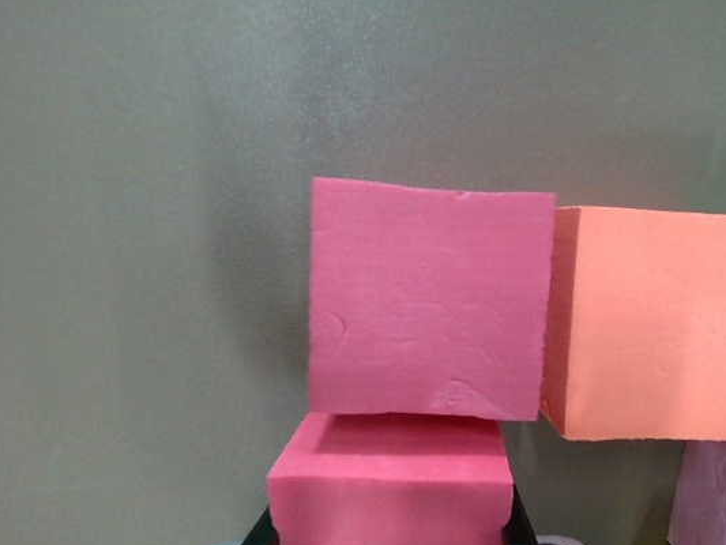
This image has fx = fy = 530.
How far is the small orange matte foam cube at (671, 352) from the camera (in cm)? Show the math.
Real span ≈ 5.7 cm
Opposite edges: (667, 437), (678, 212)
Span in the image = √((678 − 667)² + (437 − 212)²) = 225 px
Depth = focal length × real span / span in the image = 530 × 5.7 / 225 = 13.4 cm
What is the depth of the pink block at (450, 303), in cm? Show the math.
Real span ≈ 5.8 cm
Opposite edges: (311, 294), (544, 309)
Span in the image = √((544 − 311)² + (309 − 294)²) = 233 px
Depth = focal length × real span / span in the image = 530 × 5.8 / 233 = 13.2 cm
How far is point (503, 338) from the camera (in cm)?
13.2
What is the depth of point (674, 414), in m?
0.134
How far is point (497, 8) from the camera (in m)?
0.175
